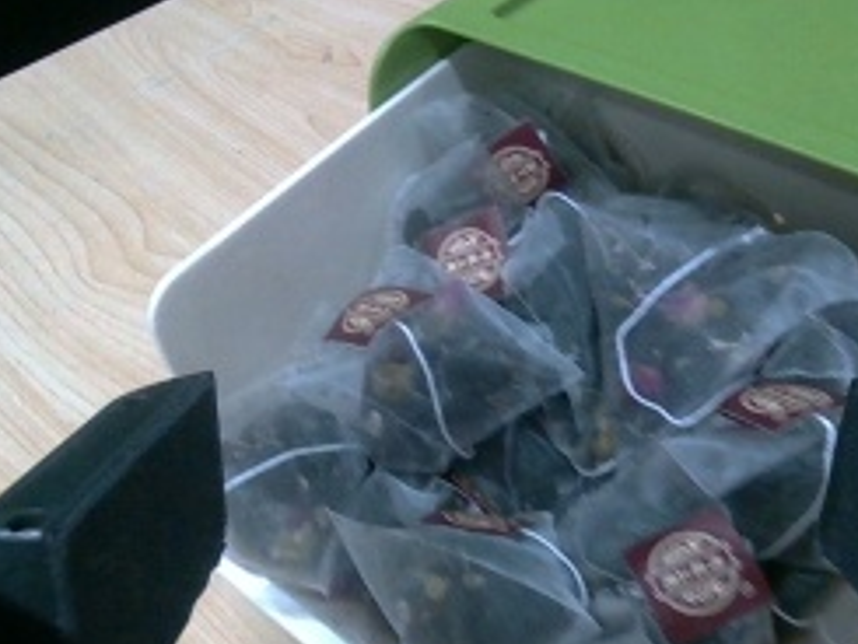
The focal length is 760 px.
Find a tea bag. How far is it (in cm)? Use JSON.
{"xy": [471, 582], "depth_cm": 13.5}
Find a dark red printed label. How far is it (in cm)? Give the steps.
Pixel: (691, 565)
Edges: (650, 601), (747, 552)
Span in the image = √((747 - 650)² + (601 - 552)²) = 109 px
Physical span ≈ 2.0 cm
Depth = focal length × physical span / span in the image = 760 × 2.0 / 109 = 13.9 cm
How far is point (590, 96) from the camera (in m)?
0.206
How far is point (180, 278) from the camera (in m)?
0.150
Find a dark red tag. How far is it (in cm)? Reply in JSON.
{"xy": [775, 404], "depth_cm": 13.6}
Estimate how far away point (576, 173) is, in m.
0.188
